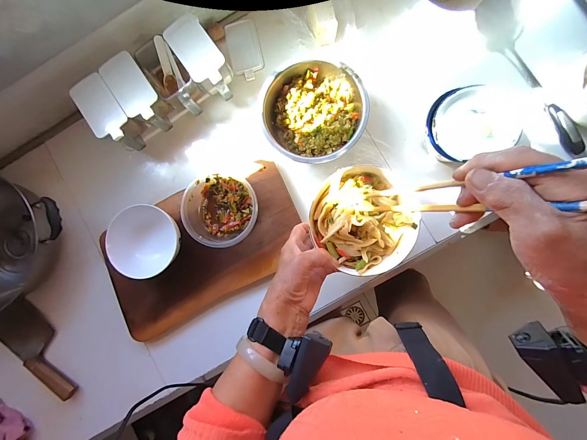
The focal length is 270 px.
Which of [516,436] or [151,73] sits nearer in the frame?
[516,436]

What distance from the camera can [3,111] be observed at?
0.523 meters

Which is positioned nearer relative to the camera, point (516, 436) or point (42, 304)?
point (516, 436)

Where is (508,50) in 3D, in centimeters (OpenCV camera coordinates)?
(40.4, -31.8, 50.7)

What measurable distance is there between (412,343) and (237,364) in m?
0.206

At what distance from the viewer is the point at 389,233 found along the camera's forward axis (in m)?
0.400

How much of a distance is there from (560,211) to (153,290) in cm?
57.7

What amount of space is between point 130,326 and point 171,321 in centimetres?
7.5

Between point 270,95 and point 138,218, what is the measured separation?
336 mm

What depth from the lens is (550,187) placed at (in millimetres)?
183

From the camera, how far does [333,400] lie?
9.45 inches

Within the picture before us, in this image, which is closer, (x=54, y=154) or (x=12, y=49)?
(x=12, y=49)

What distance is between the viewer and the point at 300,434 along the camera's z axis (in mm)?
224

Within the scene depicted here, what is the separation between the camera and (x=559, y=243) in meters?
0.180

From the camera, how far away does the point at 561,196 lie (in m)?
0.179

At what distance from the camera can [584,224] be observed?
177 millimetres

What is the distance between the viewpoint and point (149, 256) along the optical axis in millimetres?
499

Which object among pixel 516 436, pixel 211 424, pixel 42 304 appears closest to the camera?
pixel 516 436

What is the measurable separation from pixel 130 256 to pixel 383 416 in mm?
477

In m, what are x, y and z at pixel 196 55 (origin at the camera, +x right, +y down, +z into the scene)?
(-0.169, -0.286, 0.471)

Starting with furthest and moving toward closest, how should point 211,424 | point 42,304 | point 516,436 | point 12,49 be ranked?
point 42,304, point 12,49, point 211,424, point 516,436

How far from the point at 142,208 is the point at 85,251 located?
19.7 cm

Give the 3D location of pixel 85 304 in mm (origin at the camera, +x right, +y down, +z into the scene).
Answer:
(-444, 181, 579)
